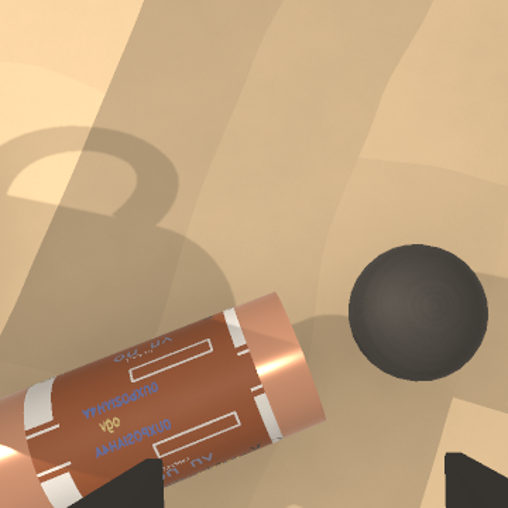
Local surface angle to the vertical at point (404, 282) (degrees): 61
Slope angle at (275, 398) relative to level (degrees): 24
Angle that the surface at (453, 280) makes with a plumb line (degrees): 61
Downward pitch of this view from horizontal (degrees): 80
